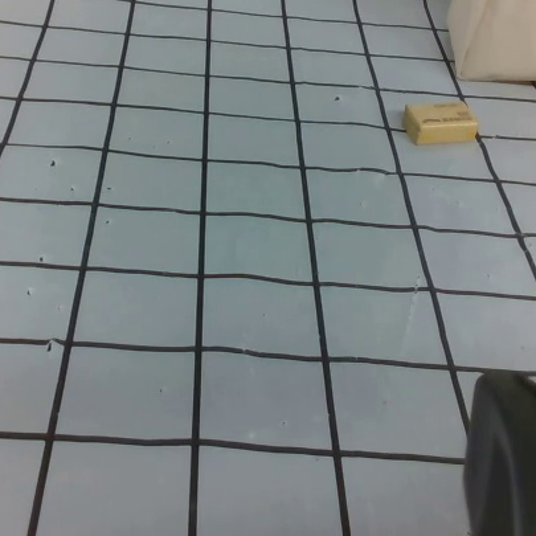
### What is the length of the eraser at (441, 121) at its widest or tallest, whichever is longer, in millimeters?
37 millimeters

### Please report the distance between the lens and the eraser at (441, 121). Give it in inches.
16.2 inches

